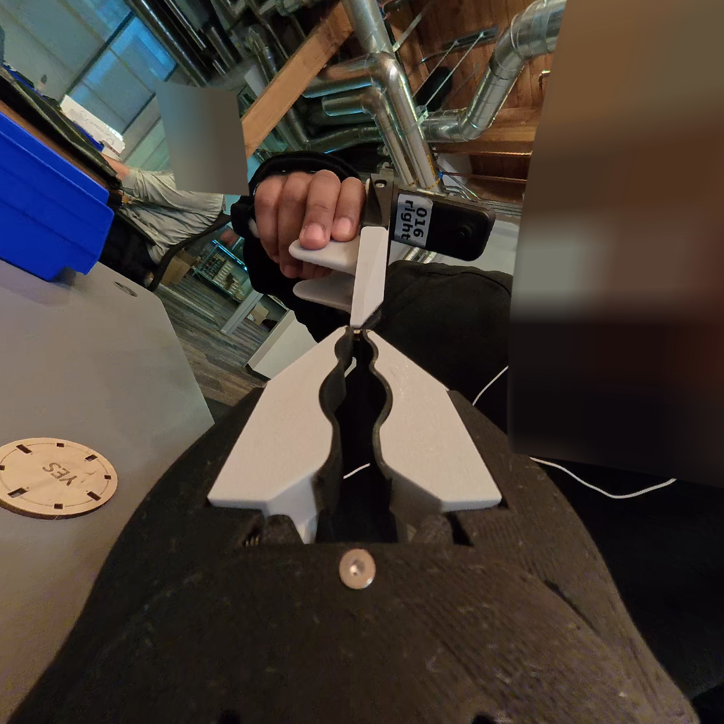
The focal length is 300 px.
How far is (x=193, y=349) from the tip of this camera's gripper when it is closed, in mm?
2927

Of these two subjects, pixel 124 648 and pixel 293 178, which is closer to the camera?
pixel 124 648

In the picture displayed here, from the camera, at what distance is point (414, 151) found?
8.450 ft

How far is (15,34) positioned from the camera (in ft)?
12.196

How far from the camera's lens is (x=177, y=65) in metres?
4.588

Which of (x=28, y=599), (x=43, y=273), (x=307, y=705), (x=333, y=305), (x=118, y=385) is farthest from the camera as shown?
(x=43, y=273)

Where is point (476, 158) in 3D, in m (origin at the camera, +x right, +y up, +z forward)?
(1.199, 2.135, 3.181)

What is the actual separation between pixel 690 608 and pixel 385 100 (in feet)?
10.044

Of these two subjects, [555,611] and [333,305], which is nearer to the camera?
[555,611]

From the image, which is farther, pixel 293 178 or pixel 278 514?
pixel 293 178

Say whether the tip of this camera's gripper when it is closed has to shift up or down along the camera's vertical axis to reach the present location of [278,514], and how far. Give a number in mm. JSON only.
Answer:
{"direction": "down", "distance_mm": 46}

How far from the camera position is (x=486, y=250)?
3.007 meters

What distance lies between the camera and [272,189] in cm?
21.7

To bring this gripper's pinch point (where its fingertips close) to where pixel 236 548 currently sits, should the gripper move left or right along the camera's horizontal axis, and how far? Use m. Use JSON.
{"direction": "left", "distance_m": 0.023}

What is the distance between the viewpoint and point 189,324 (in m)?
3.226

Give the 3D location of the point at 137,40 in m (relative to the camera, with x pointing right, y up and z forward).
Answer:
(-3.219, 4.616, 4.361)

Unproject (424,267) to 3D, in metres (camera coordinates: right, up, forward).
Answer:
(0.086, 0.129, 0.416)

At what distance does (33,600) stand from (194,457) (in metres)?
0.109

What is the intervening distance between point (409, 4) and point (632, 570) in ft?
12.532

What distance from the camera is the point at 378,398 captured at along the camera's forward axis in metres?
0.104

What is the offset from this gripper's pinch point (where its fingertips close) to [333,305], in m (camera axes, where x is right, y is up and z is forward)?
(-0.018, 0.021, 0.038)

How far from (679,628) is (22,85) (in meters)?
1.910

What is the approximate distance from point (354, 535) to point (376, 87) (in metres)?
3.086

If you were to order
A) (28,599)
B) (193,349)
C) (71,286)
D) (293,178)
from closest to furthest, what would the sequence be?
1. (28,599)
2. (293,178)
3. (71,286)
4. (193,349)

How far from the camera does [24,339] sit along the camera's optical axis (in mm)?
224

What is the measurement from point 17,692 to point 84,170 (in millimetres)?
1637

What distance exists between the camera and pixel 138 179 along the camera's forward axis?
4.716 feet
